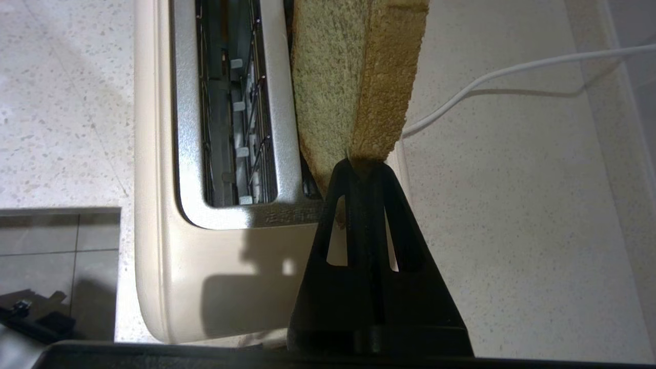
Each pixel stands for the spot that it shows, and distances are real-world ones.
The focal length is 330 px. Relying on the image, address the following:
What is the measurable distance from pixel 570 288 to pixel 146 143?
482 millimetres

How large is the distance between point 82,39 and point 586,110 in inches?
25.01

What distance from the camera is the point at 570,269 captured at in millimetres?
412

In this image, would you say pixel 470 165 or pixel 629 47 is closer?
pixel 470 165

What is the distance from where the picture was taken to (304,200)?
150 mm

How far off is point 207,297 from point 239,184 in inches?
3.80

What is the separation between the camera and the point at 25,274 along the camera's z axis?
0.979 m

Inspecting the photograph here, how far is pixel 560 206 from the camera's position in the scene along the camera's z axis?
1.414 ft

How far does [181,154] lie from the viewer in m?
0.138

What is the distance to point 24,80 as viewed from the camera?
0.275m

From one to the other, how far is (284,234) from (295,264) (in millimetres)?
13

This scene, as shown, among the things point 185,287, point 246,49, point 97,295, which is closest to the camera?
point 185,287

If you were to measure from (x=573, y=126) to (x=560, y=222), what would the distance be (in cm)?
15.3

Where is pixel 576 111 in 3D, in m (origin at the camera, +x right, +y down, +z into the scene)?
(0.366, -0.109, 0.484)

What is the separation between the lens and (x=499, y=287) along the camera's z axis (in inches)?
14.68

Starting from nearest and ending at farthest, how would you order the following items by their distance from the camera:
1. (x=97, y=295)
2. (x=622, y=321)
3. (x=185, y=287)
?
(x=185, y=287) < (x=622, y=321) < (x=97, y=295)

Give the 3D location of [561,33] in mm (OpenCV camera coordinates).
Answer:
(364, -236, 512)

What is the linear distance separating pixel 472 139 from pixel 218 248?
0.366 m

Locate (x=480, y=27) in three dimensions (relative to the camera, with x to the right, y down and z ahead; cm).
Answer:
(21.2, -21.9, 45.8)

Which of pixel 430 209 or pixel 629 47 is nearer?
pixel 430 209

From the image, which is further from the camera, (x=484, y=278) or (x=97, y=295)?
(x=97, y=295)

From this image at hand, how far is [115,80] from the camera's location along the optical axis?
0.969 ft

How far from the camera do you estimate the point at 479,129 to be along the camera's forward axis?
41.7 centimetres
